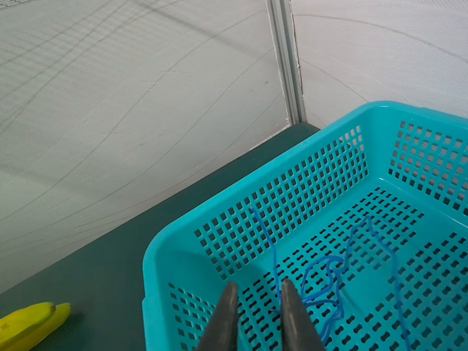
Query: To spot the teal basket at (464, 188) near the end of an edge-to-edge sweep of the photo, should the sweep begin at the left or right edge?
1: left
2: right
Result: 1: left
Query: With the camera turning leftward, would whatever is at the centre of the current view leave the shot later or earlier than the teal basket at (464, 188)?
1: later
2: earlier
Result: 1: later
